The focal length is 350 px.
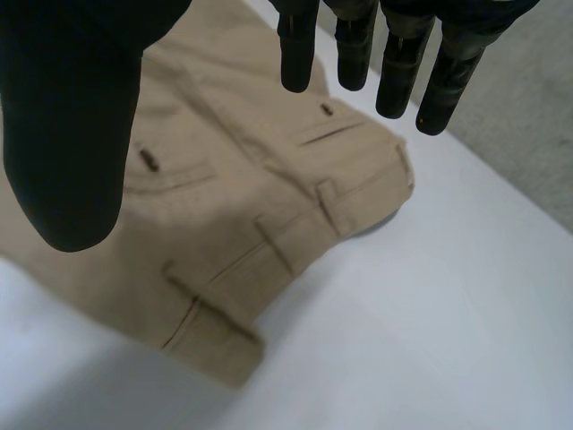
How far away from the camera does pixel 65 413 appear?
0.278 m

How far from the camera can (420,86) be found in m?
0.696

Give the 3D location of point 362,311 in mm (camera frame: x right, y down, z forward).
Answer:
(92, 116, 411)

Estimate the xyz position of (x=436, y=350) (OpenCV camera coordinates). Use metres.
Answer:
(0.181, 0.163, 0.413)

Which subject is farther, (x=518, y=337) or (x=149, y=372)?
(x=518, y=337)

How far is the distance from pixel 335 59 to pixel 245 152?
14.18 inches

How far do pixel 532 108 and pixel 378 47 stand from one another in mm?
306

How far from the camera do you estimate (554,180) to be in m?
0.633

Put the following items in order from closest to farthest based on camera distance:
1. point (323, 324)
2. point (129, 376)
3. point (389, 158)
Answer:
point (129, 376) → point (323, 324) → point (389, 158)

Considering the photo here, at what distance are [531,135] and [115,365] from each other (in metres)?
0.725

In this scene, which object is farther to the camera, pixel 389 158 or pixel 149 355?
pixel 389 158

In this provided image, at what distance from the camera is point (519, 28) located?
58.1cm

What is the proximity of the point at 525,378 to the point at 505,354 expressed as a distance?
0.107 ft

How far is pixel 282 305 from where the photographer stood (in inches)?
15.11

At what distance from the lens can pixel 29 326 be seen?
0.296m

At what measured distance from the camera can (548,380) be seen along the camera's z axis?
0.437 meters

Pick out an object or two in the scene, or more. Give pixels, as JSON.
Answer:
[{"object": "waistband", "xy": [295, 233]}]

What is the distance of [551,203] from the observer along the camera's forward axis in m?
0.649
